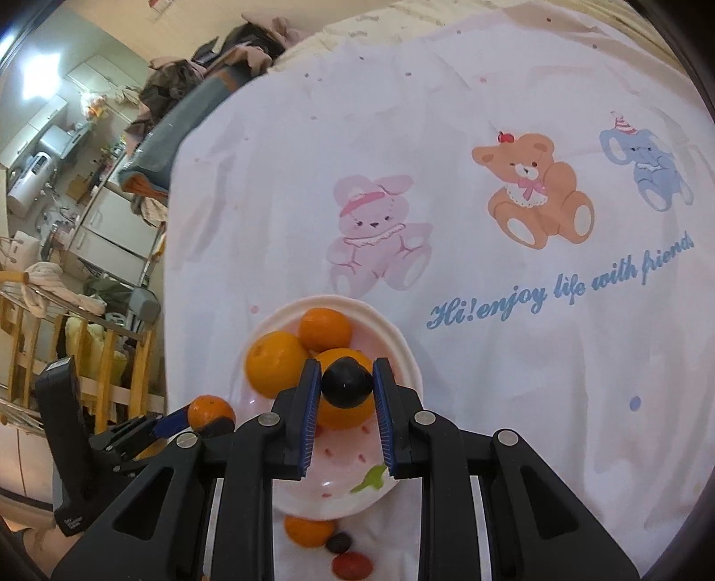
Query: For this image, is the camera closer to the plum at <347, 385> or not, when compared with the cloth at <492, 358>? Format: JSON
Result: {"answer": true}
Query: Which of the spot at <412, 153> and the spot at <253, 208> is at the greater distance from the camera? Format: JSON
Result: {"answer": "spot at <253, 208>"}
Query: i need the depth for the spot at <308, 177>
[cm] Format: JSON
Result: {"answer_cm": 33.7}
